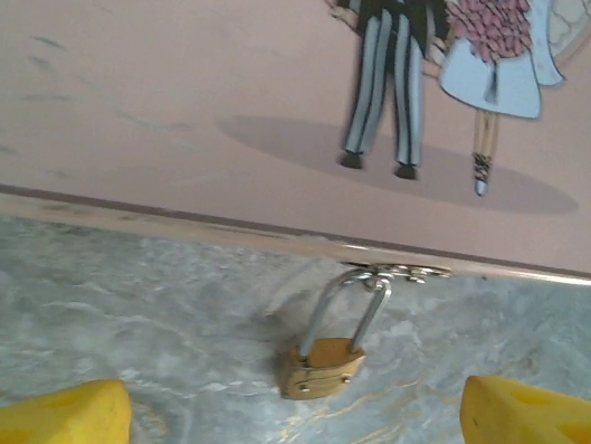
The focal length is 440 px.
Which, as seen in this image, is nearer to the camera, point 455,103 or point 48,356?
point 455,103

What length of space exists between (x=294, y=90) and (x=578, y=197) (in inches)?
3.59

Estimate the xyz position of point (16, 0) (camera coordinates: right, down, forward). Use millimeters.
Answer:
(-48, -38, 74)

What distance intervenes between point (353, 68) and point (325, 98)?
0.034ft

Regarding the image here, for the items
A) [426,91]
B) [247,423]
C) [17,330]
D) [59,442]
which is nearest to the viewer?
[59,442]

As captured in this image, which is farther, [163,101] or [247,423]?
[247,423]

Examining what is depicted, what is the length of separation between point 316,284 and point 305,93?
4.25 inches

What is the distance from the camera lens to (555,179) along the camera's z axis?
0.125 m

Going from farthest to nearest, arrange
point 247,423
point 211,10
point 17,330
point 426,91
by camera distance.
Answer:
point 247,423 > point 17,330 > point 426,91 > point 211,10

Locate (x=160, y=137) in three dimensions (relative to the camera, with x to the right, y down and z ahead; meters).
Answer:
(-0.026, -0.016, 0.083)

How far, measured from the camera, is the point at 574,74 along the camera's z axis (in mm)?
129

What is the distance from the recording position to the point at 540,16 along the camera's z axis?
0.124 m

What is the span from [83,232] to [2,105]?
0.087 m

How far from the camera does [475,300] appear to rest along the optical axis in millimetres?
222

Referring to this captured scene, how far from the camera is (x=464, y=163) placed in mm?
112

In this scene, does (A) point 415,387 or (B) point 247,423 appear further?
(A) point 415,387

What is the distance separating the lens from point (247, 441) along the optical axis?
174mm

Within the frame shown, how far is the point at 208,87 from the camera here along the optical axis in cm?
8.7

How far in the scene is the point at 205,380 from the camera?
168mm

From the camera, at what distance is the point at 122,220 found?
0.263 ft

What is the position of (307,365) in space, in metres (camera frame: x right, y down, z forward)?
(0.004, 0.053, 0.159)

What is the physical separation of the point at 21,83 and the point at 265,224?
5.0cm
